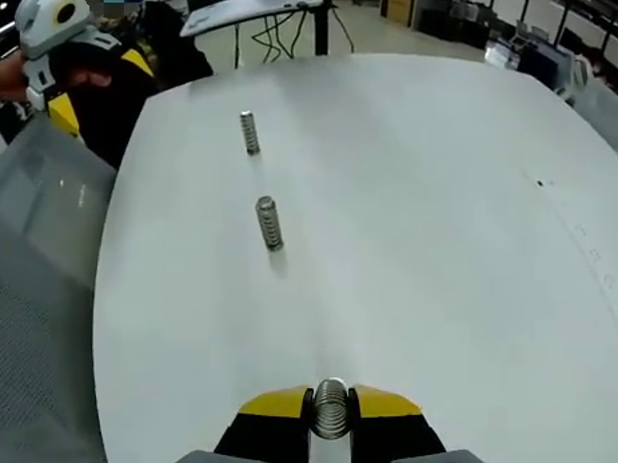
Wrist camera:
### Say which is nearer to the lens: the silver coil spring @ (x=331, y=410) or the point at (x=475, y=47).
The silver coil spring @ (x=331, y=410).

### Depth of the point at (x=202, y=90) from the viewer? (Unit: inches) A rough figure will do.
19 inches.

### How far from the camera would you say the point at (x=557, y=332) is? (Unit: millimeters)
184 millimeters.

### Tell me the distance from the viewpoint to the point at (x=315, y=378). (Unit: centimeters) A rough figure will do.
19 centimeters.

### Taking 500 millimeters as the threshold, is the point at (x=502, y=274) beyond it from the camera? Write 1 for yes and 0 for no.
0

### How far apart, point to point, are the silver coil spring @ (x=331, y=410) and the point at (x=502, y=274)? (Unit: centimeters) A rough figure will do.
23 centimeters.

